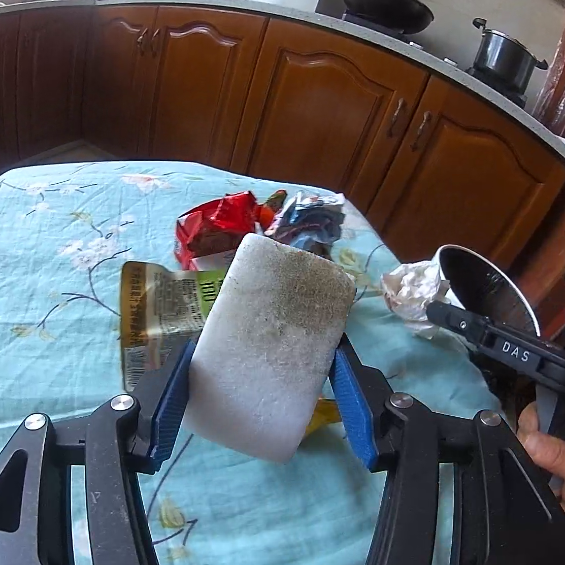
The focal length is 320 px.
**Question:** Tell me which of the wok at [379, 2] and the dirty white sponge block at [270, 336] is more distant from the lens.
**Answer:** the wok

**Question:** Planning a pinch grasp on the dirty white sponge block at [270, 336]: how wide is it?
**Answer:** around 4.7cm

**Question:** Estimate, in the real 3D scene, the distance from the dirty white sponge block at [270, 336] to the wok at [379, 2].
**Answer:** around 100.1cm

